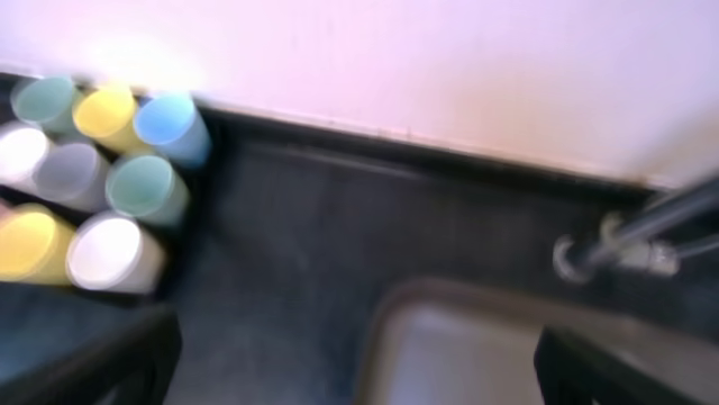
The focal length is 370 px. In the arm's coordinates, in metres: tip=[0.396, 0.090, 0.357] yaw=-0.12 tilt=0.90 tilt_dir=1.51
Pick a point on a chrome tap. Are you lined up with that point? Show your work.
Chrome tap: at (624, 243)
Spot straight below the gripper: (380, 357)
Error right in the image ≈ 0.231 m
Error up in the image ≈ 0.104 m
Image right, in the arm's axes = (cos(yaw), sin(yaw)) = (cos(-0.12), sin(-0.12)) = (0.993, -0.120)
Image up, in the arm's axes = (-sin(yaw), cos(yaw)) = (0.120, 0.993)
Move = error right × image right + error up × image up = 0.231 × (0.993, -0.120) + 0.104 × (0.120, 0.993) = (0.242, 0.076) m
Goal = tip + move = (0.396, 0.090) + (0.242, 0.076) = (0.638, 0.166) m
Length of the move = √(0.242² + 0.076²) = 0.254 m
Lined up (within 0.02 m)? 0.254 ≥ 0.02, so no
